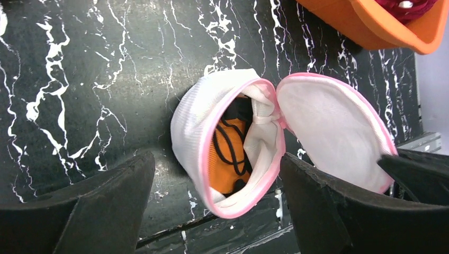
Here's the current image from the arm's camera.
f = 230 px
- I need the approach-axis distance from the fingertips to the laundry bag seen at column 314, row 106. I need it in centimetres.
- Looks like 7.8 cm.
- Should the hand be moved left or right to match up with the laundry bag seen at column 314, row 106?
- The answer is right.
